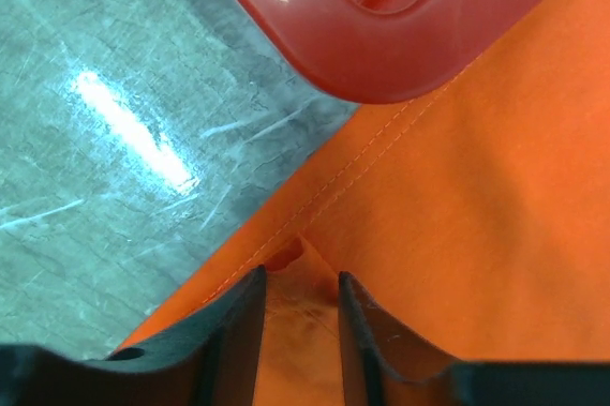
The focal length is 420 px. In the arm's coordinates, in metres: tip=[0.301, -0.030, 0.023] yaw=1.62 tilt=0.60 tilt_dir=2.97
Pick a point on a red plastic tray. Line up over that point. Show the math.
Red plastic tray: at (377, 36)
Spot straight below the gripper: (299, 270)
Gap right in the image ≈ 0.005 m
Gap up in the image ≈ 0.071 m
Image right, in the arm's axes = (cos(yaw), sin(yaw)) = (cos(1.62), sin(1.62)) = (-0.049, 0.999)
Image up, in the arm's axes = (-sin(yaw), cos(yaw)) = (-0.999, -0.049)
Move = gap right * image right + gap up * image up = 0.005 * (-0.049, 0.999) + 0.071 * (-0.999, -0.049) = (-0.071, 0.002) m
Target = tip + move = (0.301, -0.030) + (-0.071, 0.002) = (0.230, -0.028) m
Distance to move = sqrt((-0.071)^2 + 0.002^2) = 0.071 m
Lined up already (within 0.02 m)? 0.071 >= 0.02, so no
